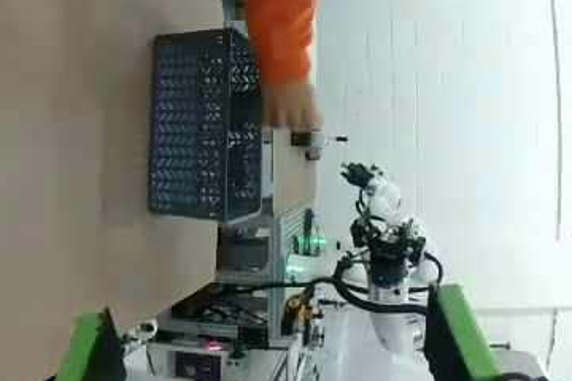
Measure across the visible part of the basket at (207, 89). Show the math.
Physical size ≈ 27.8 cm
Edges: (204, 32), (204, 218)
Size in pixels = 218 − 32 = 186 px
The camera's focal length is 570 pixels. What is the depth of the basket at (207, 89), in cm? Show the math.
Distance = focal length × physical size / size in pixels = 570 × 27.8 / 186 = 85.2 cm
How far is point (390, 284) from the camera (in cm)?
105.0
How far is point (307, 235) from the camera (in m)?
3.416
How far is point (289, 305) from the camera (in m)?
2.853
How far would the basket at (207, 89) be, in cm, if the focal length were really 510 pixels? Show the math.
Distance = focal length × physical size / size in pixels = 510 × 27.8 / 186 = 76.2 cm
